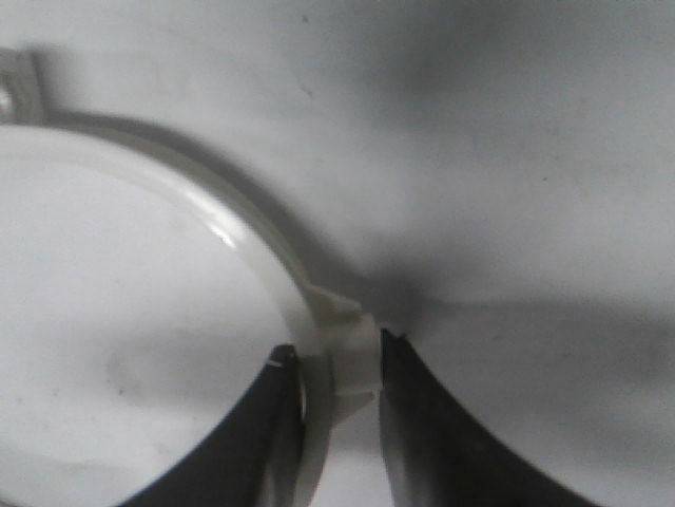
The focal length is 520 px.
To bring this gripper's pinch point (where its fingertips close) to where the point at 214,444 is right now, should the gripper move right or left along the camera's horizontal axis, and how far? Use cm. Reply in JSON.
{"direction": "left", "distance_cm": 2.1}

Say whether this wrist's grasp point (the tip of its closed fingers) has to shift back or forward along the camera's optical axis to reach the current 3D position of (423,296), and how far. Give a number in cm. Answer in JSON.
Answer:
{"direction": "forward", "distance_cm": 1.8}

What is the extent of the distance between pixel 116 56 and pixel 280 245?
5.5 cm

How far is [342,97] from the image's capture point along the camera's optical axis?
120mm

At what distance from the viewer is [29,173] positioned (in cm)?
12.4

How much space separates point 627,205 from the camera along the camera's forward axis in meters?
0.13

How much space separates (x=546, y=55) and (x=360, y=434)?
0.11 m

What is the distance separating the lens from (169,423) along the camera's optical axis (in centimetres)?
14.5

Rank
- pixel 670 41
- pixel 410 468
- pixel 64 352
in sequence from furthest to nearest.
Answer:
pixel 64 352 → pixel 670 41 → pixel 410 468

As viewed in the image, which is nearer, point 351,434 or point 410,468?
point 410,468

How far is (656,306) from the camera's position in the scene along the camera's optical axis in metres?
0.14

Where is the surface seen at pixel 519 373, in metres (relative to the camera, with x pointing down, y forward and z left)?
(0.036, 0.141, -0.050)

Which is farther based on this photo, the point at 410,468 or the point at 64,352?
the point at 64,352

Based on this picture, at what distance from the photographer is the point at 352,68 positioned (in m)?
0.12

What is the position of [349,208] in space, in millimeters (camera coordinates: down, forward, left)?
(-8, 127, -4)

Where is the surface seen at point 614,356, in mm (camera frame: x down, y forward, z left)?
(31, 140, -75)

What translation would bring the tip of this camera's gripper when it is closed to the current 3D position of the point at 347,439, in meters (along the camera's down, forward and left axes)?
(0.024, 0.030, -0.001)

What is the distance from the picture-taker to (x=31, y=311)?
0.13m

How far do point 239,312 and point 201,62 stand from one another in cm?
6.1

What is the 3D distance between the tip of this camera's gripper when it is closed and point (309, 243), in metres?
0.04

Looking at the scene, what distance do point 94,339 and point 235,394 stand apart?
4.0cm

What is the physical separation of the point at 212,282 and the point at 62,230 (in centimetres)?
3.8

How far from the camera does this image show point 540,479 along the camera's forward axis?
6.5 centimetres

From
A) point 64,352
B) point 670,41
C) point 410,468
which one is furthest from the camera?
point 64,352

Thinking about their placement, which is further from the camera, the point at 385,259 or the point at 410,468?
the point at 385,259

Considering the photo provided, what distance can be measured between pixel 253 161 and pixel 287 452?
0.234ft

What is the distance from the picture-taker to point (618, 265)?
0.434 feet
